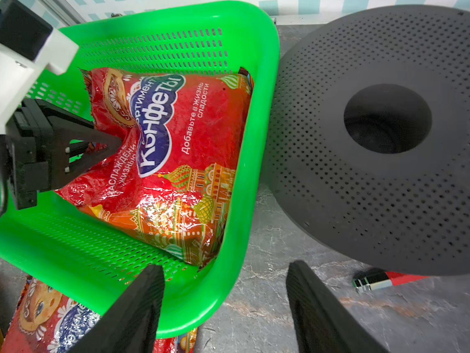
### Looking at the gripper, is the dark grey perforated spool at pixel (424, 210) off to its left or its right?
right

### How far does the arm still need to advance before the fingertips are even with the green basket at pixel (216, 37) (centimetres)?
19.7 centimetres

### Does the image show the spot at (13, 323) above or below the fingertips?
below

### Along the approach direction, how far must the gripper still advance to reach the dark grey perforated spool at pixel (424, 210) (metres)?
0.045 metres

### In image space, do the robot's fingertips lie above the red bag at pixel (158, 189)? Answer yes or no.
no

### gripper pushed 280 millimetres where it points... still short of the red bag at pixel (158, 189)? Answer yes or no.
no

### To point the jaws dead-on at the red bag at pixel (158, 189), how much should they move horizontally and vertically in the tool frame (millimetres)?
69 millimetres to the left / 30 millimetres down

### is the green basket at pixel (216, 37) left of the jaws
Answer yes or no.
yes

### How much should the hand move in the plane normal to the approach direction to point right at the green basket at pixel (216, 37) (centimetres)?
1.2 centimetres to the left / 10.0 centimetres up

